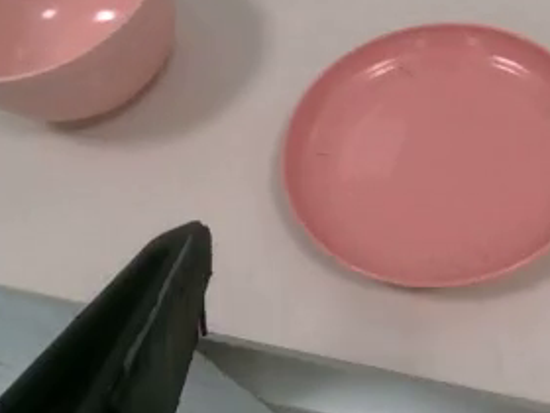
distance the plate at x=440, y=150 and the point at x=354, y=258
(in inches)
3.3 inches
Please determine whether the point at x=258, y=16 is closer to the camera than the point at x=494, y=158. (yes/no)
no
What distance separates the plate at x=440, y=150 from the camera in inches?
14.1 inches
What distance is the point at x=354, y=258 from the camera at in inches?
13.1 inches
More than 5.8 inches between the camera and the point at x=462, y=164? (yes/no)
yes
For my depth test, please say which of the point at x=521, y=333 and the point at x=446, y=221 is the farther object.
the point at x=446, y=221
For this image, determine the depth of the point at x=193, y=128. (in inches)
16.4 inches
